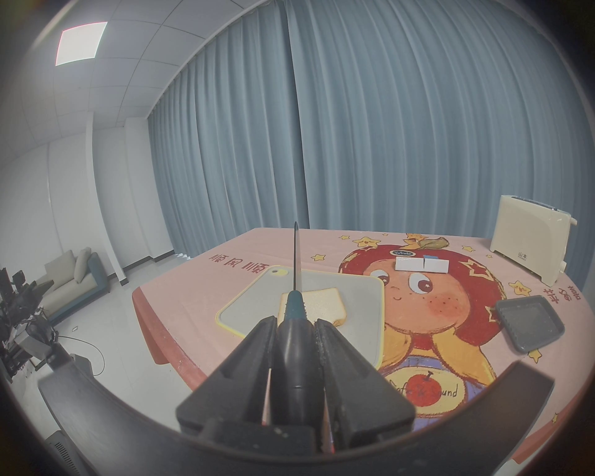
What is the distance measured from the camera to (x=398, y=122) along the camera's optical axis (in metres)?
0.690

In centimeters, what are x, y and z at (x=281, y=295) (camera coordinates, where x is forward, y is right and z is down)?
(27.4, -2.8, 10.2)

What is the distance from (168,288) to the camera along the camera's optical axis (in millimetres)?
329

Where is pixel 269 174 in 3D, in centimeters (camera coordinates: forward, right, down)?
(119.9, -21.6, -49.8)

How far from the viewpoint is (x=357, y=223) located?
1052mm

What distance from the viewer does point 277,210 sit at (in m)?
1.250

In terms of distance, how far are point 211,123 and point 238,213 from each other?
980 millimetres

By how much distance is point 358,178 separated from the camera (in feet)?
3.104

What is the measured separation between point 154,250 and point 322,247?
3507 millimetres

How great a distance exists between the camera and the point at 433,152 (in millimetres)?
658

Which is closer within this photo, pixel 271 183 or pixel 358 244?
pixel 358 244

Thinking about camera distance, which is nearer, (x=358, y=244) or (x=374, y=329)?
(x=374, y=329)

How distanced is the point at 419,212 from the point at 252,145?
1.294m

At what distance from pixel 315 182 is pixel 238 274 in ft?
2.800

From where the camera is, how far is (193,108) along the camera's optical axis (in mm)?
1327

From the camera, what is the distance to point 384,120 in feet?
2.404

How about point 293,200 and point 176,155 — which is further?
point 176,155

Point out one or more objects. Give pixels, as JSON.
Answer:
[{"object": "plate", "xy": [531, 321]}]
